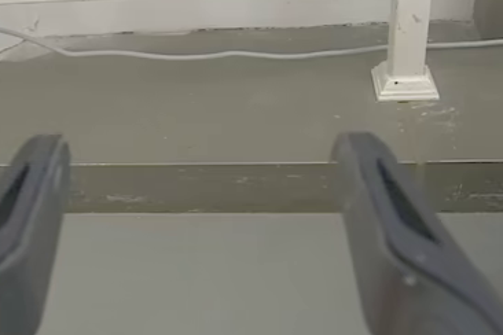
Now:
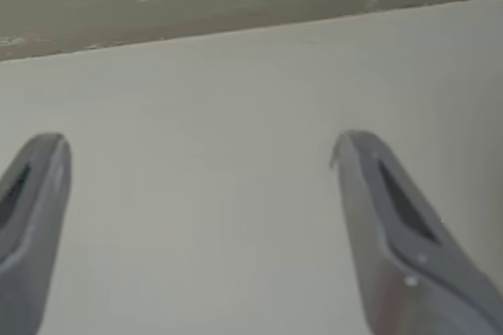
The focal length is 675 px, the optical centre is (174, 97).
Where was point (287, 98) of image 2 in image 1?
[345, 272]
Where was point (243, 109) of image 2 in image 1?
[310, 276]
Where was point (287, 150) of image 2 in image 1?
[342, 312]
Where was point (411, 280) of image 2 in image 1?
on the gripper
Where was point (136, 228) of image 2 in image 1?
out of view
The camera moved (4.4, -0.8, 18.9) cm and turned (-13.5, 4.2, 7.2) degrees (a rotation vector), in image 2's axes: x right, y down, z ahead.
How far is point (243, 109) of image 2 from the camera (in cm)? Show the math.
In image 1: (310, 276)
Lens distortion: small
Corrected for the turn = (310, 276) rotated by (13.5, -4.2, -7.2) degrees = (266, 98)
Disparity in x = 266 - 243 = 23 px
Pixels from centre = 266 - 174 = 92 px
Depth = (focal length * move right - pixels from centre * move ahead) / disparity = (675 * 4.4 - 92 * 18.9) / 23 = (2970 - 1738.8) / 23 = 1231.2 / 23 = 53.5 cm
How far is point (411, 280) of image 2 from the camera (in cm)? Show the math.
In image 1: it moves with the camera, so can't triangulate
Depth ≈ 7.9 cm
